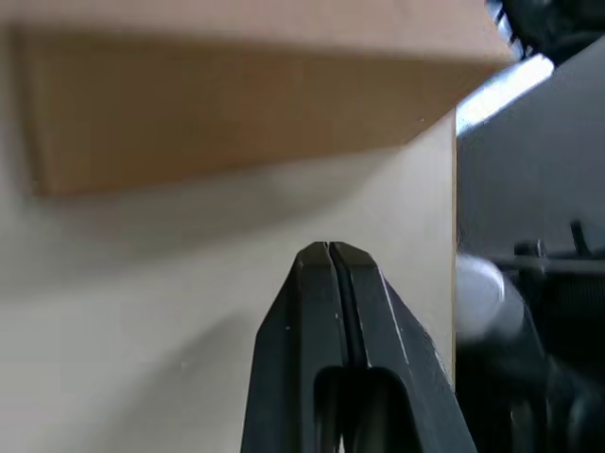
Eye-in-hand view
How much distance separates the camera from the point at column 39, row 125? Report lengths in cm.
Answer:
7.0 cm
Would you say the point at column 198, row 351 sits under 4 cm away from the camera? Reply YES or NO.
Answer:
NO
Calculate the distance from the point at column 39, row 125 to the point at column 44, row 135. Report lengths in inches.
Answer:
0.1 in
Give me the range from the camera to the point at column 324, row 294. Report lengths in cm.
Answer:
6.9 cm
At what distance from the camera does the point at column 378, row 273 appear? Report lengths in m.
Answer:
0.073 m
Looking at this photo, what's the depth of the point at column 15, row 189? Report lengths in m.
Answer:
0.092 m
